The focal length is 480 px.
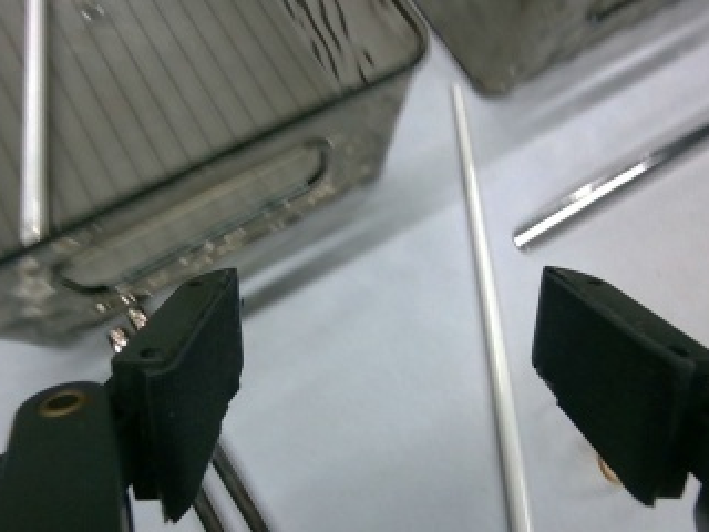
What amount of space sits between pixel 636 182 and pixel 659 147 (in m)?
0.02

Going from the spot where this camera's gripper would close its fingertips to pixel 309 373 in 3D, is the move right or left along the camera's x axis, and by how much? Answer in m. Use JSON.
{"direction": "left", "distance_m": 0.026}

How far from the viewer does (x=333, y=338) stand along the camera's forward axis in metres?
0.18

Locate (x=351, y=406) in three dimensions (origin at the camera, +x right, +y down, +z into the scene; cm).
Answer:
(-0.1, 5.2, 17.8)

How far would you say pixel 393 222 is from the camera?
197 mm

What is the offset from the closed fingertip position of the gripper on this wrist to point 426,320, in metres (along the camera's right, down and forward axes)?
(0.019, 0.014, 0.075)

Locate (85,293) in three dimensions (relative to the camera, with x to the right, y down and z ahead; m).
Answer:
(-0.081, 0.008, 0.144)

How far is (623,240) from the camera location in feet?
0.66

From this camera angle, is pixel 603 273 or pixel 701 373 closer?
pixel 701 373

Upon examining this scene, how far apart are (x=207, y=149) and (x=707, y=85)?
231mm

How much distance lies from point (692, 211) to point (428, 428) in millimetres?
148

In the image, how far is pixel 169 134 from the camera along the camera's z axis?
198mm

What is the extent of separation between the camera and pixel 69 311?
150 millimetres

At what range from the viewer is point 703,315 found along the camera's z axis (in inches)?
7.71

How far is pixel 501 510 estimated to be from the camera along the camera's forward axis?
6.81 inches

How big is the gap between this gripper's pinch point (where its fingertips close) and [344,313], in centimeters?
7.5

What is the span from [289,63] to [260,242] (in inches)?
3.23

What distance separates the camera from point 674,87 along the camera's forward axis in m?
0.22

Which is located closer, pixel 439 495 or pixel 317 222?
pixel 439 495

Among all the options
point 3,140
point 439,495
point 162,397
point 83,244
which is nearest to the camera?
point 162,397

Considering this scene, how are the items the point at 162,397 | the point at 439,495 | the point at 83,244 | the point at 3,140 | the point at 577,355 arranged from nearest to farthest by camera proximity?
the point at 162,397 → the point at 577,355 → the point at 83,244 → the point at 439,495 → the point at 3,140

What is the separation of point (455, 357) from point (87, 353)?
138mm

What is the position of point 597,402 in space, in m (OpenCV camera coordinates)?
(0.042, 0.024, 0.083)

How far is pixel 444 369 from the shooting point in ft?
0.60

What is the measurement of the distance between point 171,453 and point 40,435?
0.057 feet

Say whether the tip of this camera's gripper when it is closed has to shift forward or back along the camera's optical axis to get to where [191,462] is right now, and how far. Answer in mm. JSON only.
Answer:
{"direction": "back", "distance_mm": 40}

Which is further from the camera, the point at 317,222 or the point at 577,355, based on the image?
the point at 317,222
